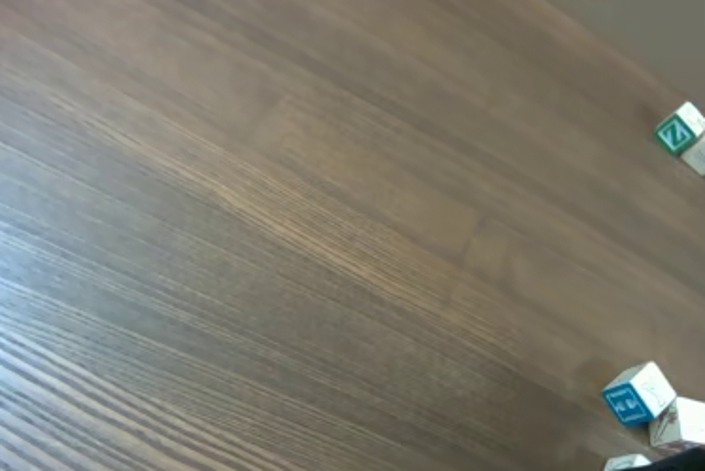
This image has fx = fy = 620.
Report the depth value at the blue-lettered cube @ [637, 394]. Measure in centimetres.
Answer: roughly 40.4 centimeters
will need to grip the blue-lettered cube @ [637, 394], how wide is it
Measure in centimetres.
Answer: roughly 4.0 centimeters
